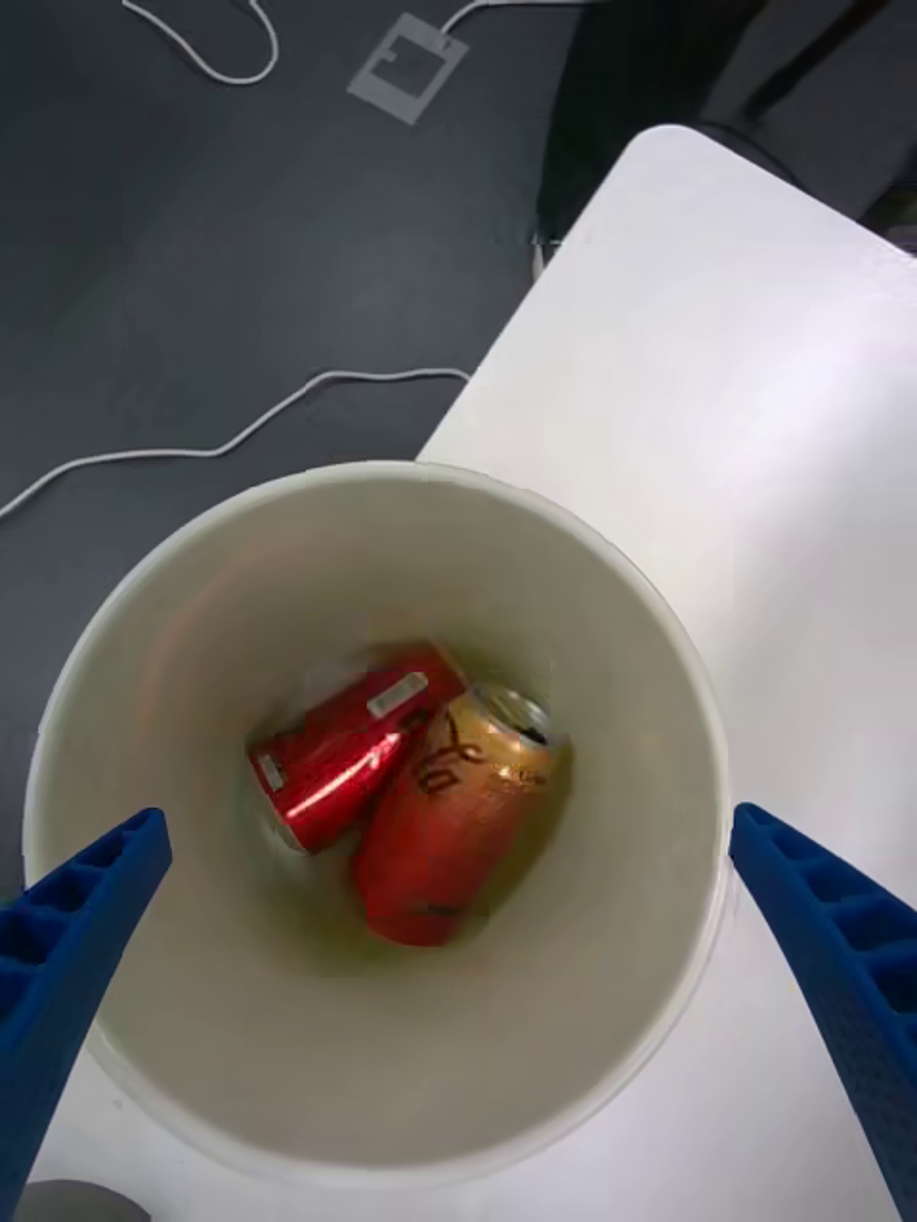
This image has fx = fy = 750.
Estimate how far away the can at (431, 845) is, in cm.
36.8
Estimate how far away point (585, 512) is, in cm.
50.1
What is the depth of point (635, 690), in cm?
27.2
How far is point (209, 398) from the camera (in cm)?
132.8
